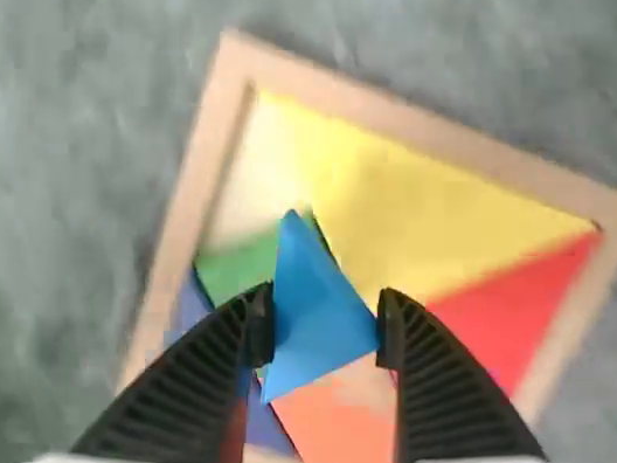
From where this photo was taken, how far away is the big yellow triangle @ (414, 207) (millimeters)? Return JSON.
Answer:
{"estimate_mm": 141}
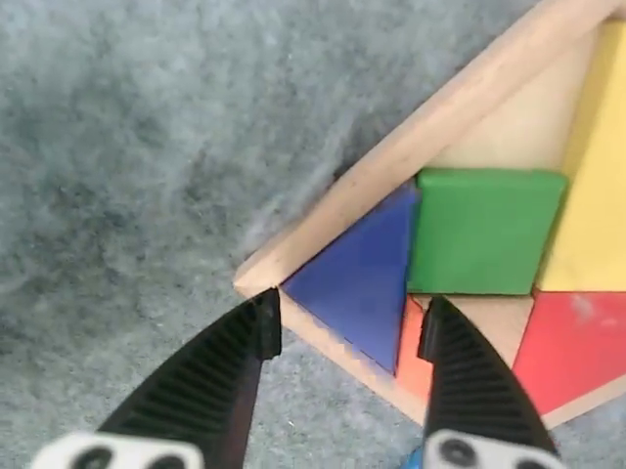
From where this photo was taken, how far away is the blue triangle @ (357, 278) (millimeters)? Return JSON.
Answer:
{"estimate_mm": 127}
